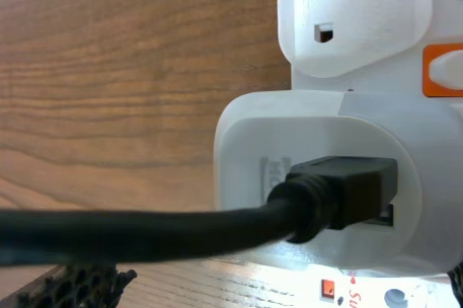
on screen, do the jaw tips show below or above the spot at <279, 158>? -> below
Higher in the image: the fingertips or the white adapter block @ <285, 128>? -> the white adapter block @ <285, 128>
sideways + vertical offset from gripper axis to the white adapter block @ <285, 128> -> right: 0.005 metres, then up: 0.039 metres
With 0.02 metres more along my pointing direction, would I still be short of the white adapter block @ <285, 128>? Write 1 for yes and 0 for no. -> 0
